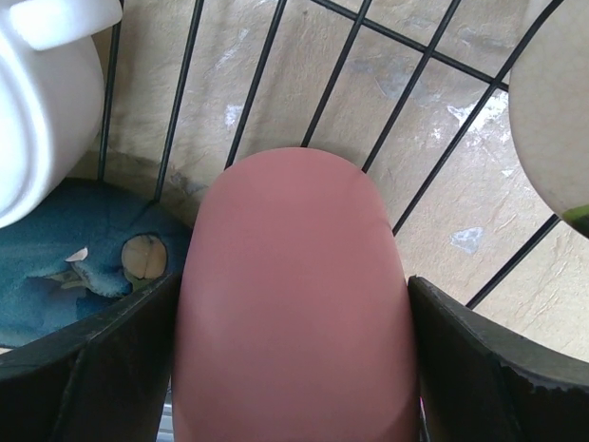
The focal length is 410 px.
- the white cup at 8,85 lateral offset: 3 in to the left.
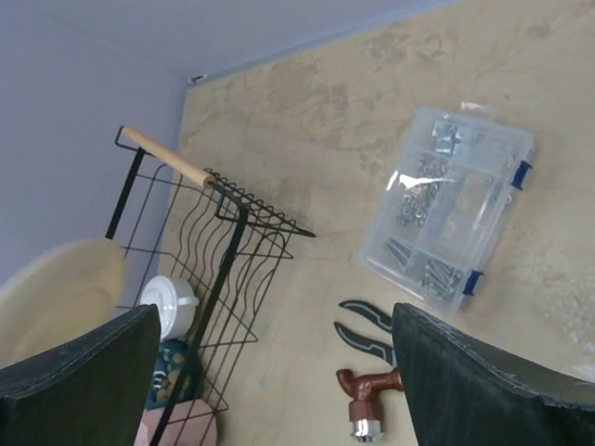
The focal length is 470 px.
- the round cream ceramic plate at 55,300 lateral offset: 6 in to the left.
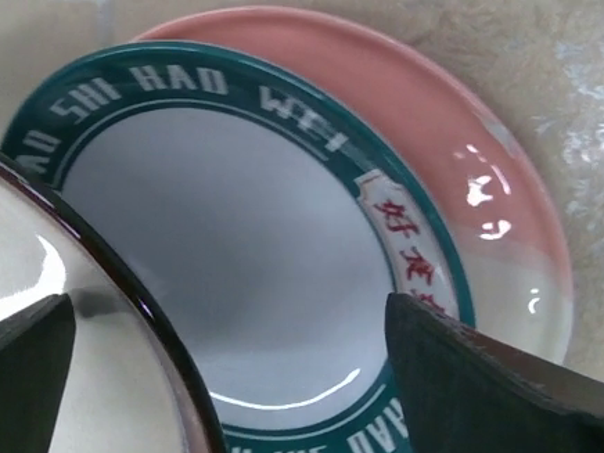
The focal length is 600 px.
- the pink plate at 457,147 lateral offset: 3 in to the right.
